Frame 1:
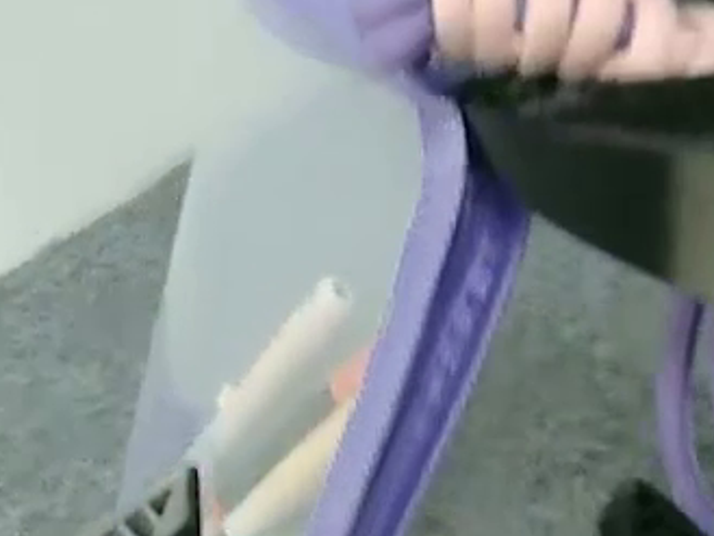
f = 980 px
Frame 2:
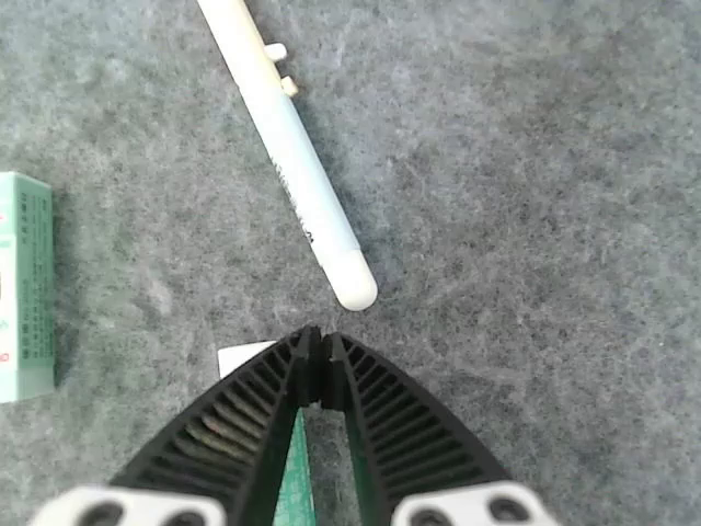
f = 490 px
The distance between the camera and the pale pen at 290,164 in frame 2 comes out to 13 centimetres.
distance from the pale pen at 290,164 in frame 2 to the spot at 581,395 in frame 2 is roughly 10 centimetres
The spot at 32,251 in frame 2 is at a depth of 13 centimetres.
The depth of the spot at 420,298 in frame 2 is 14 centimetres.
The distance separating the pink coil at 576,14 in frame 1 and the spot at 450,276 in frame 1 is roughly 4 centimetres.
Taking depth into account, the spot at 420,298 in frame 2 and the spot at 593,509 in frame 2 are 7 centimetres apart.
